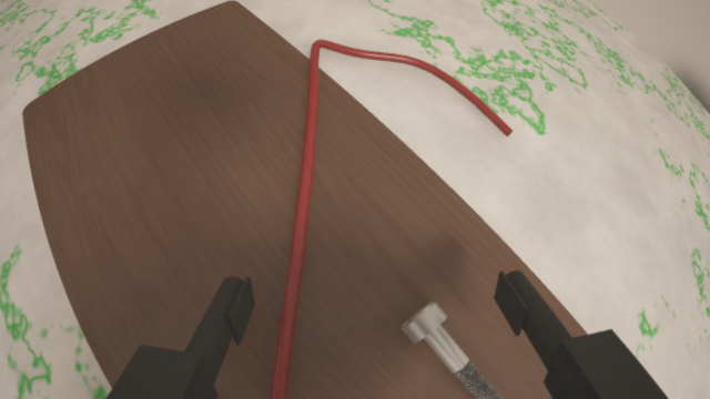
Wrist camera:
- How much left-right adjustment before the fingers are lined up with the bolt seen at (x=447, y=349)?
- Just about 3.0 centimetres to the right.
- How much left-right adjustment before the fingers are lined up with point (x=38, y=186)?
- Just about 20.0 centimetres to the left.
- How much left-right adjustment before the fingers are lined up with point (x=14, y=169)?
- Just about 23.4 centimetres to the left.
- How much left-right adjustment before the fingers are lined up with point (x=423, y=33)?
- Just about 5.2 centimetres to the right.
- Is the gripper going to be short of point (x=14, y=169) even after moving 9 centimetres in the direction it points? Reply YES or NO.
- NO
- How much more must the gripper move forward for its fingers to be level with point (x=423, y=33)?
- Around 18.9 centimetres forward.
